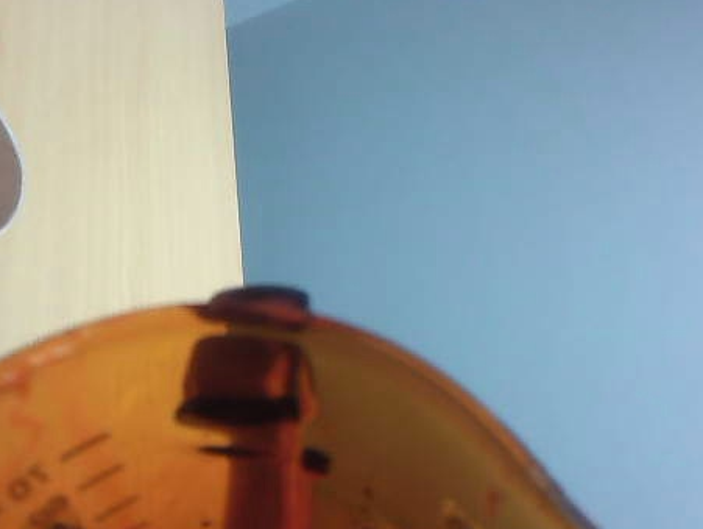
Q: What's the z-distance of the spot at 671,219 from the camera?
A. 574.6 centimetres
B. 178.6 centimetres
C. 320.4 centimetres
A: B
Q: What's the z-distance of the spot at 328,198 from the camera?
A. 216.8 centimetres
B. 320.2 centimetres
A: A
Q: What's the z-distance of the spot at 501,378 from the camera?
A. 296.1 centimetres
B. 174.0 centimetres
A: B
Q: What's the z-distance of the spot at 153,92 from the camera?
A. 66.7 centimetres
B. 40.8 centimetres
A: A
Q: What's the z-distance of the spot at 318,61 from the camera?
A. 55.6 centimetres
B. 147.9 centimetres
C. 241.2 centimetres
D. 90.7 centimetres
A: C
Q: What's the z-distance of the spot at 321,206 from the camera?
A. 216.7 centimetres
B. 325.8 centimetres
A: A
